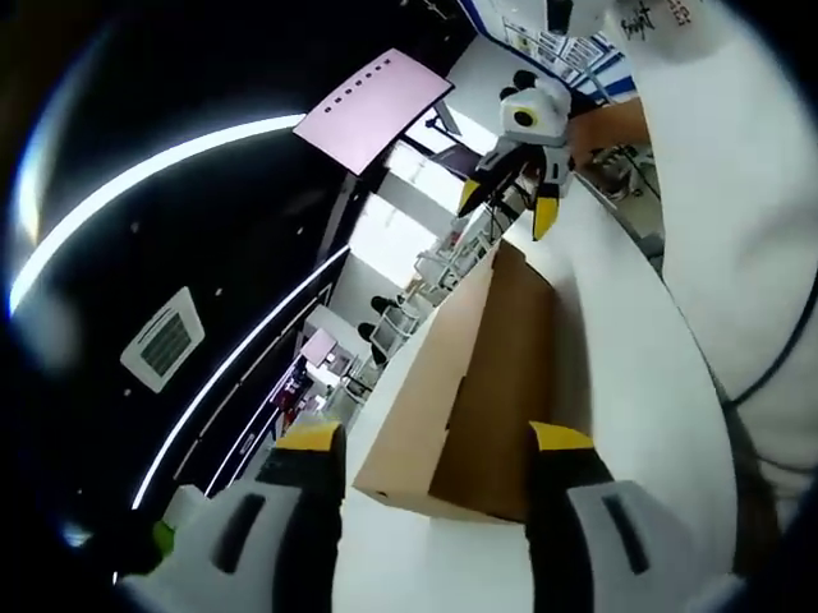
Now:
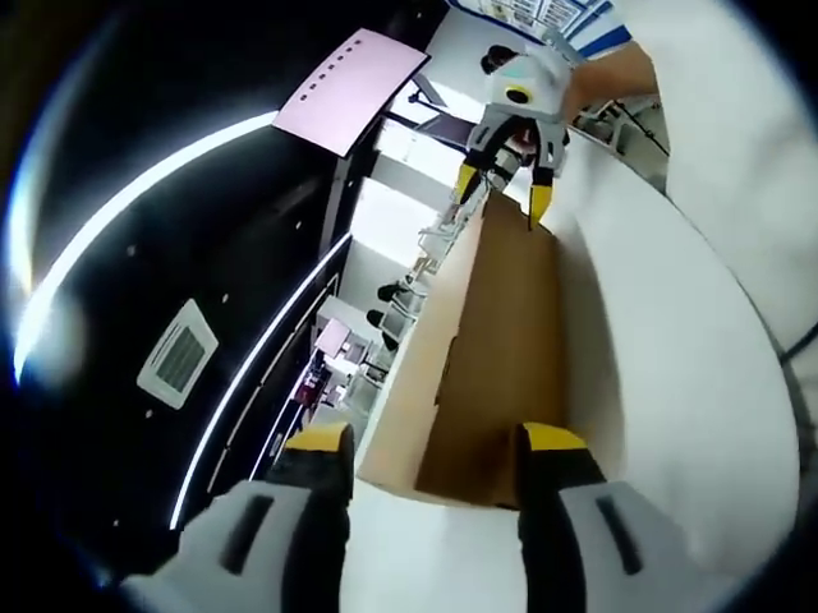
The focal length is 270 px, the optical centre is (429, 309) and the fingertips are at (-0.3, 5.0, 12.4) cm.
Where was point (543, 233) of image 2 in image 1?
[543, 283]
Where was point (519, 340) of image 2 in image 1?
[515, 379]
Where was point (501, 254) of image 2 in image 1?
[507, 304]
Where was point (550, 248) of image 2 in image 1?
[546, 295]
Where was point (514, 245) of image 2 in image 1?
[517, 295]
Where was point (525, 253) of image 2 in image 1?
[526, 302]
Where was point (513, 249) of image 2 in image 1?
[516, 298]
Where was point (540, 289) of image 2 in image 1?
[535, 335]
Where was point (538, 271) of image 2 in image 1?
[536, 318]
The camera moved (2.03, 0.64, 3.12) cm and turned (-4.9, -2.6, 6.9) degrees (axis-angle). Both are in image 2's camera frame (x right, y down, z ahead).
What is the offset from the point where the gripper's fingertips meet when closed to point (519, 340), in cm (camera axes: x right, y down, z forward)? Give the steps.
Match in image 1: (515, 379)
Lens distortion: too large to triangulate
Estimated depth ≈ 16.8 cm
Right of the camera ≈ 5.8 cm
Down from the camera ≈ 2.0 cm
From the fingertips = (right, down, depth) - fingertips = (5.8, 2.0, 16.8) - (-0.3, 5.0, 12.4) = (6.1, -3.0, 4.4) cm
Between the fingers? no
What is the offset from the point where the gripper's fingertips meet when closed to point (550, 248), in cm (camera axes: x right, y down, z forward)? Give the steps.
Match in image 1: (546, 295)
Lens distortion: small
Without the rotation = (546, 295) rotated by (4.9, 2.6, -6.9) degrees = (558, 256)
Disparity in x = 558 - 550 = 8 px, too small to triangulate
Estimated depth ≈ 27.1 cm
Right of the camera ≈ 13.3 cm
Down from the camera ≈ -6.7 cm
From the fingertips = (right, down, depth) - fingertips = (13.3, -6.7, 27.1) - (-0.3, 5.0, 12.4) = (13.6, -11.7, 14.7) cm
Between the fingers? no
